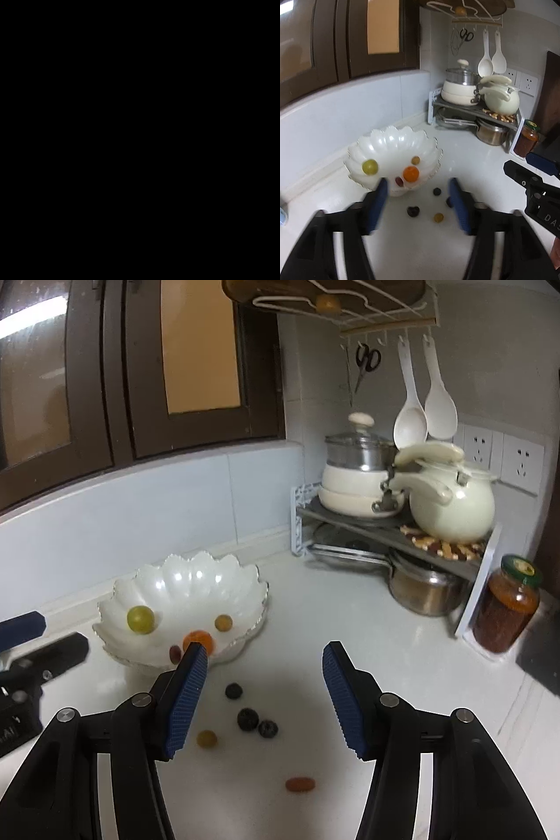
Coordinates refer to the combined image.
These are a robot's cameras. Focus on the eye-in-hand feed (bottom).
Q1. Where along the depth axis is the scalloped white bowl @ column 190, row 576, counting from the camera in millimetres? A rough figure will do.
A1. ~507 mm

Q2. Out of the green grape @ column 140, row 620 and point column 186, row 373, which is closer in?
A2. The green grape @ column 140, row 620

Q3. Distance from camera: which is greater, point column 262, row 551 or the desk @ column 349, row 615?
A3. Point column 262, row 551

